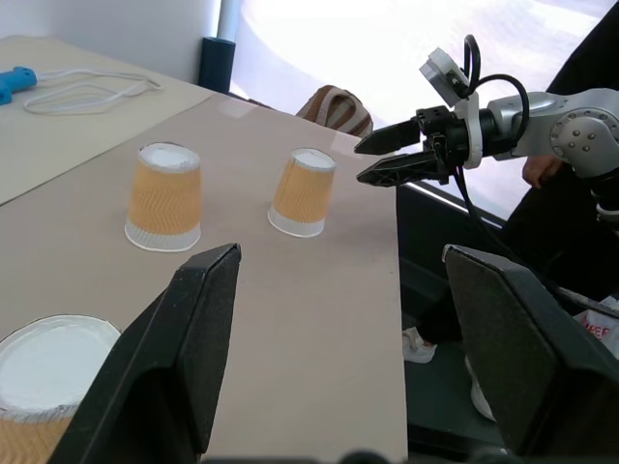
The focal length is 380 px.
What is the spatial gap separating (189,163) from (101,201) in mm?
125

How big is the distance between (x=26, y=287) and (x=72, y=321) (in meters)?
0.15

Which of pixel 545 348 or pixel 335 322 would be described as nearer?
pixel 545 348

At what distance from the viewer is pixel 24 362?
0.520ft

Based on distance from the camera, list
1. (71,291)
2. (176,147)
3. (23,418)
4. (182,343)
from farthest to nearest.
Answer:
(176,147)
(71,291)
(23,418)
(182,343)

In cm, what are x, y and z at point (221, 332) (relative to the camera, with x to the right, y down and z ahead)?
(-1.9, 2.1, 8.3)

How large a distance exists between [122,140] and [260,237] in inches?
10.53

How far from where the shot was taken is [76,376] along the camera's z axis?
160 mm

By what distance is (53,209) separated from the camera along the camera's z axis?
0.37 metres

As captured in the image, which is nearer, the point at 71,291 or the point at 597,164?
the point at 71,291

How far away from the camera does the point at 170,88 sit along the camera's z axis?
77.3 cm

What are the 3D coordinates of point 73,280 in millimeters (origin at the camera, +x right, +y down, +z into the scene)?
(-191, 38, 304)

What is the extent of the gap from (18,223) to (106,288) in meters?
0.12

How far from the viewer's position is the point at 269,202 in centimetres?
49.1

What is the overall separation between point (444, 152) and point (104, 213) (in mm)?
349

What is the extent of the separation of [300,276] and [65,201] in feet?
0.82

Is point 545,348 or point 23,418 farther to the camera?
point 23,418

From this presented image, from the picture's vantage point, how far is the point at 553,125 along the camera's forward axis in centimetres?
37.3

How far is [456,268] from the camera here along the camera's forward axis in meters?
0.10

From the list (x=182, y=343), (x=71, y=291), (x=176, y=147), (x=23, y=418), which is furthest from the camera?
(x=176, y=147)

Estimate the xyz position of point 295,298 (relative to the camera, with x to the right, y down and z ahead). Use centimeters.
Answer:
(-1.5, 6.1, 35.8)

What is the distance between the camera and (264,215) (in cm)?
46.1

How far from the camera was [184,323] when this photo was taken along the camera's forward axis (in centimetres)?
6.5
